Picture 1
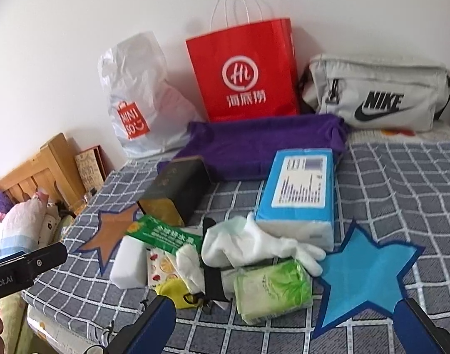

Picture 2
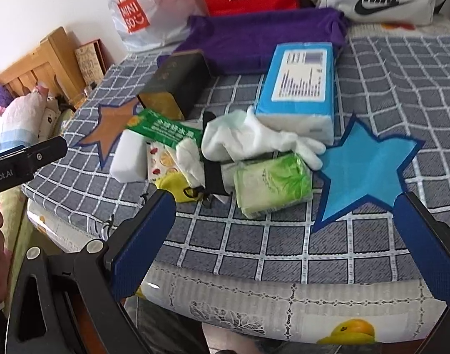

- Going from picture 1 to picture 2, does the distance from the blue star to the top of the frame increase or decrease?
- decrease
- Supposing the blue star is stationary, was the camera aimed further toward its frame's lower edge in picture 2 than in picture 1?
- yes
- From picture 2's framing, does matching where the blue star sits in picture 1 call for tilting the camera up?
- yes
